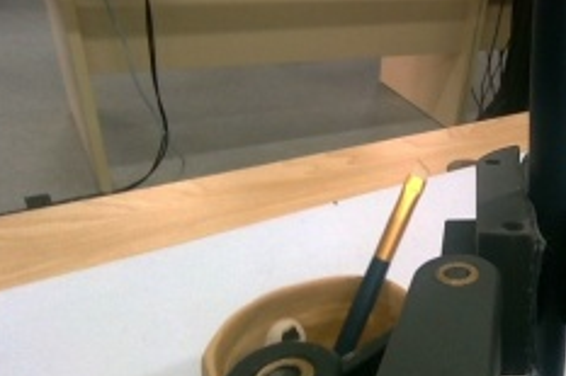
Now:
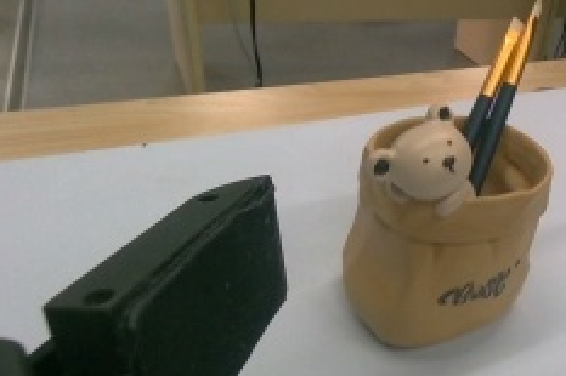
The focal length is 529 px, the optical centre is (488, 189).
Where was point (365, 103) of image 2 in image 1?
[256, 200]
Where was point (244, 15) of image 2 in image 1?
[143, 64]
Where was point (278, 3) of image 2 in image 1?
[180, 49]
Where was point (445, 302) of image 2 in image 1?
out of view
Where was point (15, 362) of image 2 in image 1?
on the gripper
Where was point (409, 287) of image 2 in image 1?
out of view
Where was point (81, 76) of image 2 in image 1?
out of view
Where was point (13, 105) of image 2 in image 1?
out of view
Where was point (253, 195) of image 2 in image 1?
on the gripper
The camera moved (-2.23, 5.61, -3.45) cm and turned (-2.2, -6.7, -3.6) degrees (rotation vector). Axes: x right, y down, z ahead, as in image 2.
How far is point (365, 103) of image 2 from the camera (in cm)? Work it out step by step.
In image 1: (256, 200)
Lens distortion: small
Without the rotation = (256, 200) rotated by (2.2, 6.7, 3.6) degrees = (327, 168)
Disparity in y = 168 - 103 = 65 px
Pixels from centre = 168 - 189 = -21 px
Depth = (focal length * move down - pixels from centre * move ahead) / disparity = (529 * 5.61 - (-21) * (-3.45)) / 65 = (2967.69 - 72.45) / 65 = 2895.24 / 65 = 44.5 cm
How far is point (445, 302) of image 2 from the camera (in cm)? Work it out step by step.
In image 1: out of view, so can't triangulate
Depth ~ 20.8 cm
